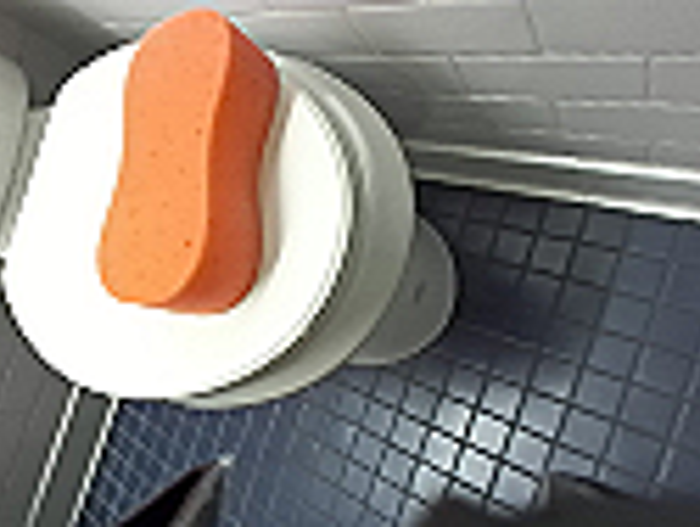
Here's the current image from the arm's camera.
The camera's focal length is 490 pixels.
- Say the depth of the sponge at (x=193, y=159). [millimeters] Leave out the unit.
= 340
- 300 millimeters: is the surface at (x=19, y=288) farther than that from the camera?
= Yes.
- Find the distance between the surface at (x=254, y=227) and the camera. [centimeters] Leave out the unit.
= 36.8
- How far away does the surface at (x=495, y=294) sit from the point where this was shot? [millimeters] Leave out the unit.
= 748
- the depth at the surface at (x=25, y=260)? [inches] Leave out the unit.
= 21.0
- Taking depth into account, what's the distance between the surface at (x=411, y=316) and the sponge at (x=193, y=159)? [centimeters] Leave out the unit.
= 42.2
